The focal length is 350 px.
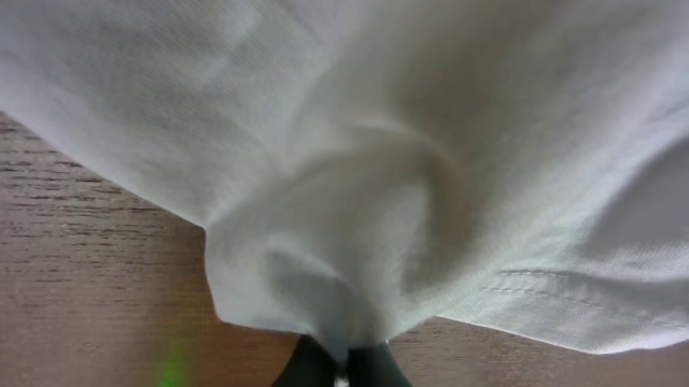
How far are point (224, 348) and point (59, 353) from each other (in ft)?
0.17

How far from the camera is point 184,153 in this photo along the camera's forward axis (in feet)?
0.22

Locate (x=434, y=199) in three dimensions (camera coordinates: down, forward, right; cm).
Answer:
(0.1, 7.6, 1.9)

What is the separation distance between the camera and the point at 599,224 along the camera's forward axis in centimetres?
8.6

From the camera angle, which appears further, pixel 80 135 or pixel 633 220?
pixel 633 220

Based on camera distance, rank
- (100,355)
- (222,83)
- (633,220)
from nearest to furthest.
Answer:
1. (222,83)
2. (633,220)
3. (100,355)

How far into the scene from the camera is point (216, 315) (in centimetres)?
9.8

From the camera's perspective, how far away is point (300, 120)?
6.8cm

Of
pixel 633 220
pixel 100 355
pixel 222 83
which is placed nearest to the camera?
pixel 222 83

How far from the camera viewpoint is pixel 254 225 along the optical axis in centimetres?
7.5

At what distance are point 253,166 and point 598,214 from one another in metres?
0.08

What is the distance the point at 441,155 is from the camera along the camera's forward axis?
2.83 inches

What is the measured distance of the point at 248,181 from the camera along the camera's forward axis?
72 mm

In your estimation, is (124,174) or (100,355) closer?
(124,174)

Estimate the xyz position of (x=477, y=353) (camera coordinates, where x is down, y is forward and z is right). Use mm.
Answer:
(54, 119, 45)

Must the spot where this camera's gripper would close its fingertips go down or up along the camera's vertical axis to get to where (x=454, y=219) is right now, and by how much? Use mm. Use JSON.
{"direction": "up", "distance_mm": 28}

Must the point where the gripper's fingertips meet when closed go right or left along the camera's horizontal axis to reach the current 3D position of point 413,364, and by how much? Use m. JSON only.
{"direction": "right", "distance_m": 0.025}

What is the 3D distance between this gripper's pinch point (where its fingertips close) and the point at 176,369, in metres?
0.07

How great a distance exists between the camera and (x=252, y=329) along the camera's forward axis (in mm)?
103

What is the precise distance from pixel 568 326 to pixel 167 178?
0.12 meters

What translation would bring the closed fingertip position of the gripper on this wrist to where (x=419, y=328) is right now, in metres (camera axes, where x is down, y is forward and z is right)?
(0.008, 0.012, 0.023)

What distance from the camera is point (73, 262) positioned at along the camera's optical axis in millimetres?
83

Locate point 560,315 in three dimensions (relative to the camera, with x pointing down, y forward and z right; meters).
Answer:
(0.035, 0.101, 0.062)

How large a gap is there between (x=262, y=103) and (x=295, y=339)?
0.247 ft

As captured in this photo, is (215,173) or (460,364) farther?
(460,364)

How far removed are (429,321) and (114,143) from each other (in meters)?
0.09

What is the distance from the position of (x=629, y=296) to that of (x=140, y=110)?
0.13 metres
